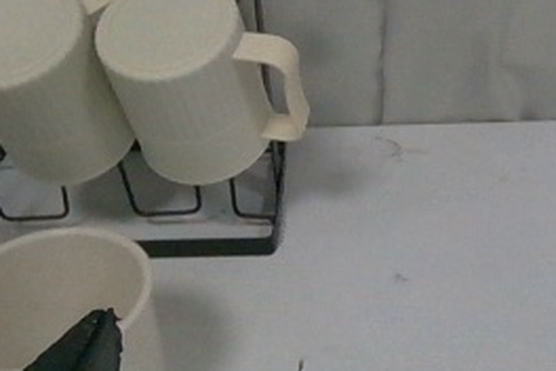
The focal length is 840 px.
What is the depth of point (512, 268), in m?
0.506
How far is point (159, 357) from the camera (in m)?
0.380
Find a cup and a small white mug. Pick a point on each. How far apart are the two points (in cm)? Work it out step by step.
Cup: at (177, 51), depth ~ 42.1 cm
Small white mug: at (17, 57), depth ~ 42.1 cm
Offset in the image plane ~ 8.1 cm
Depth offset = 42.1 - 42.1 = 0.0 cm
Distance = sqrt(offset in the image plane**2 + depth offset**2) = sqrt(8.1**2 + 0.0**2) = 8.1 cm
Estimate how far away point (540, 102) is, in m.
0.645
